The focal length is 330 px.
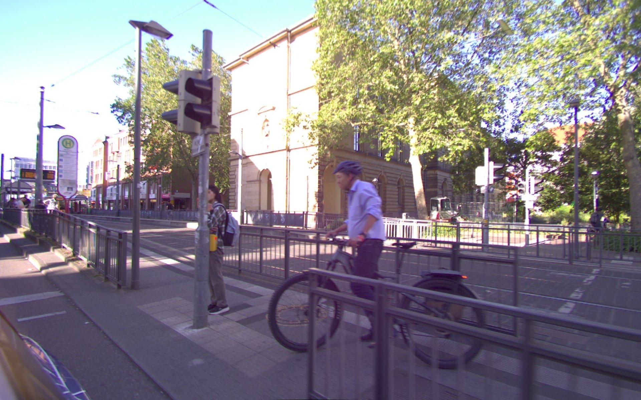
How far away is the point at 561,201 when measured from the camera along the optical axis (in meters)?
27.7

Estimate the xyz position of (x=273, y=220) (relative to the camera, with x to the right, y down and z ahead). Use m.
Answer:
(-2.50, 1.23, 19.81)

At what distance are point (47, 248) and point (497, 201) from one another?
74.8 m

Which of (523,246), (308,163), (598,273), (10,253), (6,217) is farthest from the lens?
(6,217)

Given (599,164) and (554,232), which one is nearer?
(554,232)

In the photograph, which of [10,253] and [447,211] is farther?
[447,211]

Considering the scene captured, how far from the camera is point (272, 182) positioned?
2882 cm

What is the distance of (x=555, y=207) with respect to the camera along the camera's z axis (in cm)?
2809

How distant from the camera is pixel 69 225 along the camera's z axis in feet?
27.7

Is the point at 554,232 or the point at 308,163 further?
the point at 308,163

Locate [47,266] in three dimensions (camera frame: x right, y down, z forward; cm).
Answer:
(-601, 149, 748)

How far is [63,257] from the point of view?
8042mm

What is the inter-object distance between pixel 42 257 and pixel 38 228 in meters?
5.34

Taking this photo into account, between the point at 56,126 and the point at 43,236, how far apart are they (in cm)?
595

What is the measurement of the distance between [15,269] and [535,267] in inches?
479

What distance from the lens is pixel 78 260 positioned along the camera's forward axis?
759 centimetres

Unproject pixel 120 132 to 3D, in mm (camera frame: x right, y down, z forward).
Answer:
(-43105, -14298, 73725)

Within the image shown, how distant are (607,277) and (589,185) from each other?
738 inches

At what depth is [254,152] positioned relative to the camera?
99.1ft

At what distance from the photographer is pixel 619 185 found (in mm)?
25096

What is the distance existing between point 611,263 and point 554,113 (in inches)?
233

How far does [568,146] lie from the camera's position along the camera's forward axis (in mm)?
24224

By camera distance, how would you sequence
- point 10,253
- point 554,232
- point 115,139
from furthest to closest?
point 115,139 → point 10,253 → point 554,232
